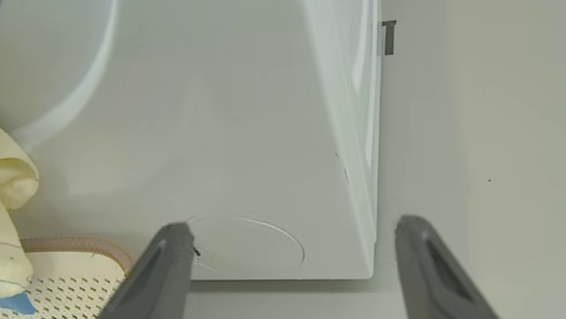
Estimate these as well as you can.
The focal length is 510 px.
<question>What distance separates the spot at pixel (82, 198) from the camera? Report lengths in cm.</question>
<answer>It's 41.9 cm away.</answer>
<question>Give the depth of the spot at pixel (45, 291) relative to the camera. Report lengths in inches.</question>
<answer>I'd estimate 19.2 in.</answer>
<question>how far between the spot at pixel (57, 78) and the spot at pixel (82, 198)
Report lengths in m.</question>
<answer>About 0.115 m.</answer>
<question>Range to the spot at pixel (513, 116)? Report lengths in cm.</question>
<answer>Close to 58.5 cm.</answer>
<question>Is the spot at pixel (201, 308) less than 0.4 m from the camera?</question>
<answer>Nope.</answer>
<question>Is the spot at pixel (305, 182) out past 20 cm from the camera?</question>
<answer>Yep.</answer>
